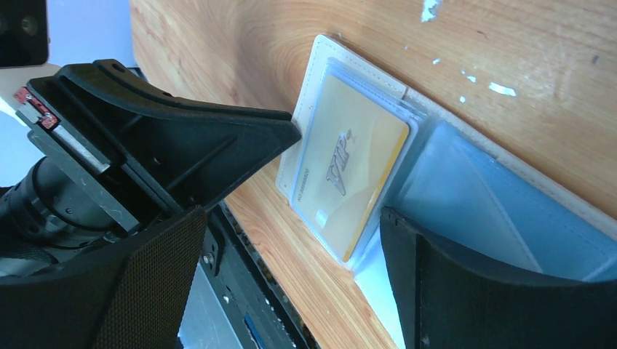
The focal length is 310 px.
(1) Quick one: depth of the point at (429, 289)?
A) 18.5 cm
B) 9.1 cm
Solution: B) 9.1 cm
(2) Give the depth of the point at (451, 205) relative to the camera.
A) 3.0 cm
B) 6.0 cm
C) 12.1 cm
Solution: C) 12.1 cm
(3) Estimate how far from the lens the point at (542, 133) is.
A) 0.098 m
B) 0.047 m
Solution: A) 0.098 m
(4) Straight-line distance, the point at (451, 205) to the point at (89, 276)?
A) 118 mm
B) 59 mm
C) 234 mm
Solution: A) 118 mm
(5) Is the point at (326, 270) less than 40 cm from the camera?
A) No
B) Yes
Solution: B) Yes
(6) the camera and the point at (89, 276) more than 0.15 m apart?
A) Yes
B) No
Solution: B) No
